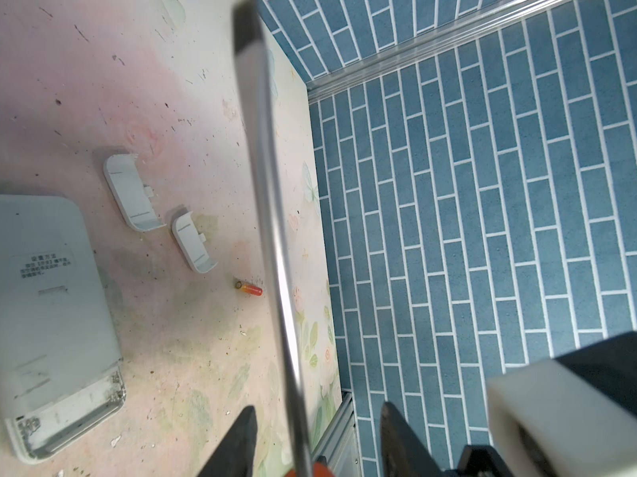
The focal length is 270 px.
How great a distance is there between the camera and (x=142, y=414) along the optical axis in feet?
0.634

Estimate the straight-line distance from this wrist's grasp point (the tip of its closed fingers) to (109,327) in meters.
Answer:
0.159

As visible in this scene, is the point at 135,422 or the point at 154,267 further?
the point at 154,267

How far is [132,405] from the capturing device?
0.188 metres

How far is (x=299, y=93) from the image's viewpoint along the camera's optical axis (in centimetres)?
62.2

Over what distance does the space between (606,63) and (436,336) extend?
0.570 metres

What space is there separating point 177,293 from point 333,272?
48.2cm

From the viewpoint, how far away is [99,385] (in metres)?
0.170

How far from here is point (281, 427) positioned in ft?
1.160

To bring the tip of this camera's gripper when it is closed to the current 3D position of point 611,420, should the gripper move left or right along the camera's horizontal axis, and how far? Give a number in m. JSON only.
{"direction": "right", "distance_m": 0.059}

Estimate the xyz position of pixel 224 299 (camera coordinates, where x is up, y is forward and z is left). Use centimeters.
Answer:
(-6.6, 29.4, 10.5)

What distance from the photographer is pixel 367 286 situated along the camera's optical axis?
0.656m

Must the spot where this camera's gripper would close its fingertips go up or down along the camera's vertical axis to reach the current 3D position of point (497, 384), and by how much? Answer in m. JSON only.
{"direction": "up", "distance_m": 0.025}

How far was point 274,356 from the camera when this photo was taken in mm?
365

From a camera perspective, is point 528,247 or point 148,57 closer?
point 148,57

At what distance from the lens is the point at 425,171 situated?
0.624 m

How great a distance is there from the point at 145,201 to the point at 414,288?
0.550m

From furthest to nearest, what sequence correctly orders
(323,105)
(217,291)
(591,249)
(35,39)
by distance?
(323,105) → (591,249) → (217,291) → (35,39)

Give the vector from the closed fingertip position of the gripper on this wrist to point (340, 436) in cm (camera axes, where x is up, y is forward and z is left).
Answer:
(-33.1, 44.2, -4.8)

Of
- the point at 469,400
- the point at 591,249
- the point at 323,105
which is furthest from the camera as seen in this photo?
the point at 323,105

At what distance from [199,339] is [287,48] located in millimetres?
592

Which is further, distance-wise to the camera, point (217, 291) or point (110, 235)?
point (217, 291)

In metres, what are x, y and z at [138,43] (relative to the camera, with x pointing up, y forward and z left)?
(0.162, 0.254, 0.161)

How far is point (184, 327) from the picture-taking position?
0.794ft

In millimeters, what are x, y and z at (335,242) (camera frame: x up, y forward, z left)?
(-16, 697, -42)

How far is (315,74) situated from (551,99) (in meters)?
0.501

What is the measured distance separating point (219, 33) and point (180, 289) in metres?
0.323
